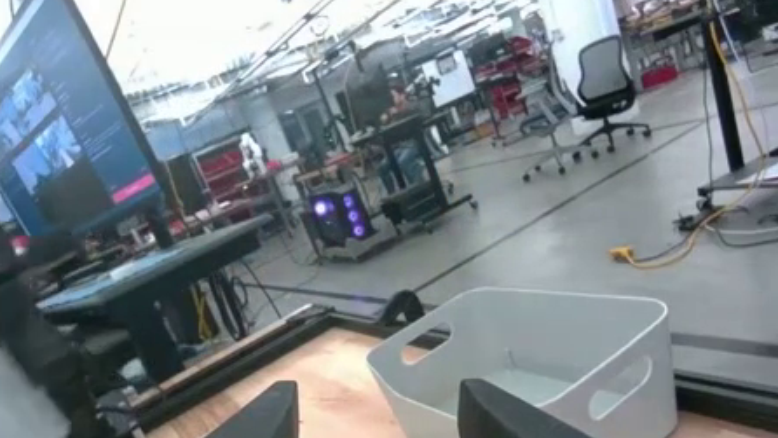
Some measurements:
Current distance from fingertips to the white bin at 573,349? 37.6 centimetres
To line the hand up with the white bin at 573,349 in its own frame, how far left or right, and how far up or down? right by 18.1 centimetres; down by 13.3 centimetres
